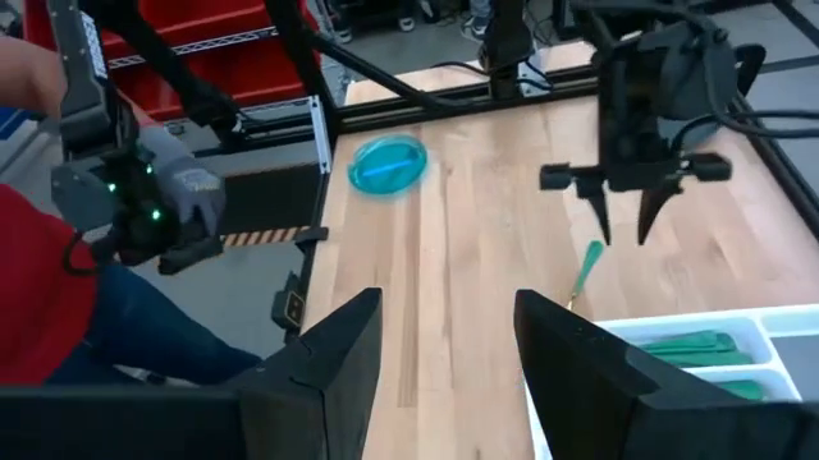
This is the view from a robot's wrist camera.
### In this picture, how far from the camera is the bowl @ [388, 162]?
0.817 m.

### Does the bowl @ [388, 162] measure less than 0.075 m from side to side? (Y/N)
N.

